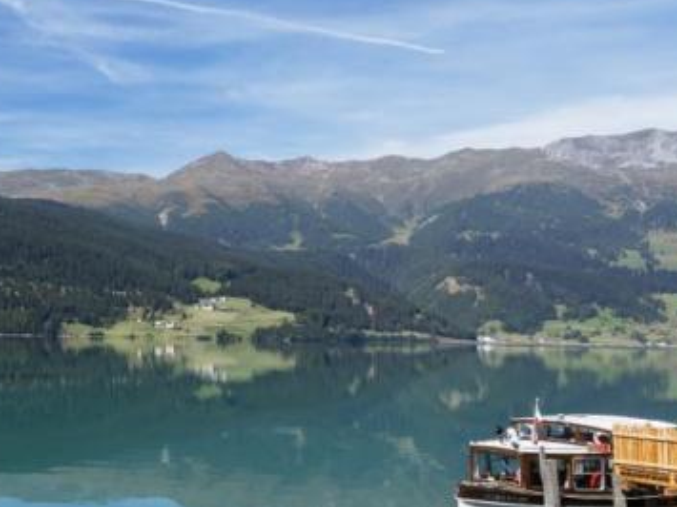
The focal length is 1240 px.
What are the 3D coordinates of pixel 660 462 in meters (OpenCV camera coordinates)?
(6.32, 4.48, 29.67)

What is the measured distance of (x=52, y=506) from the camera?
31.9 meters

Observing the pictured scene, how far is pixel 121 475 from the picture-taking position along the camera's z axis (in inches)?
1538

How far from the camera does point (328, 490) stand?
38946mm

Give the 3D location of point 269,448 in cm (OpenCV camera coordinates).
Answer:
(-289, 775, 5059)

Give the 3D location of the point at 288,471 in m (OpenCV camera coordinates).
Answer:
(-1.85, 7.39, 43.30)

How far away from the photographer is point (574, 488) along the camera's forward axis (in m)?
31.4

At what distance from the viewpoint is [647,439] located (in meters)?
30.0

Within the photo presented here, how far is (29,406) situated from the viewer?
64.3 metres

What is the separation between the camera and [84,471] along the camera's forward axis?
3936 centimetres

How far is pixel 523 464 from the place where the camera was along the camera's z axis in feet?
102

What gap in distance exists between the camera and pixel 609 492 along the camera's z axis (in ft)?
102
